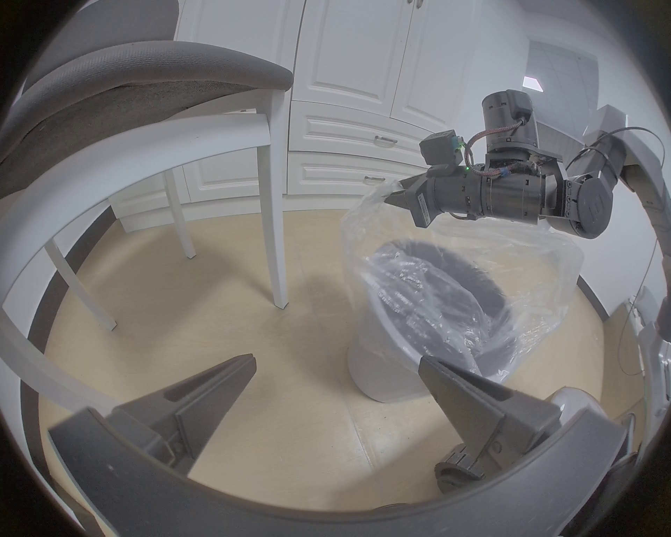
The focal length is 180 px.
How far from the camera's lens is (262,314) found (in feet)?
1.317

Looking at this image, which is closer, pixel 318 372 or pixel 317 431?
pixel 317 431

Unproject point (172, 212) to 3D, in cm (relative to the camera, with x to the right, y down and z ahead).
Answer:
(-44.7, -15.7, 38.1)

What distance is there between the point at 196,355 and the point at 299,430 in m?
0.255

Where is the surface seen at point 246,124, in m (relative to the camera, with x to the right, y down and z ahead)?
(-0.093, -0.153, 0.147)

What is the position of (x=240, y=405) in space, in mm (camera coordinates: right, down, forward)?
(-171, 247, 256)

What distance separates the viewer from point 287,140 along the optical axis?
1.862 feet

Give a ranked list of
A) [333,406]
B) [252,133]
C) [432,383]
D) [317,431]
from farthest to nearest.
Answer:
1. [333,406]
2. [317,431]
3. [252,133]
4. [432,383]

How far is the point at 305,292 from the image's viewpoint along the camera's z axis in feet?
1.546

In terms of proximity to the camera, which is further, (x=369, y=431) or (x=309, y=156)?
(x=309, y=156)

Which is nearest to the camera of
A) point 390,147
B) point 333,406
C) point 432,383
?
point 432,383

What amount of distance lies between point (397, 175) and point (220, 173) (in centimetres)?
78.3

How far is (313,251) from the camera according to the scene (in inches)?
23.55

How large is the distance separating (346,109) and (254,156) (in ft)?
1.248

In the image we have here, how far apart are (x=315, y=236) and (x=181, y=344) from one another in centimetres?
53.0

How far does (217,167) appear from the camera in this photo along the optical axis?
1.770 feet

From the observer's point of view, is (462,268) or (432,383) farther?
(462,268)

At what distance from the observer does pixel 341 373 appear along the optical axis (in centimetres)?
33.4

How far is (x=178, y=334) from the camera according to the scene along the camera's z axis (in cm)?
32.0

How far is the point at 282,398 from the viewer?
11.08 inches

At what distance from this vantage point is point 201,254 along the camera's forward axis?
511 millimetres

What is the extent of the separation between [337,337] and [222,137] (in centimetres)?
39.6

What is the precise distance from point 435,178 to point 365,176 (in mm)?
615
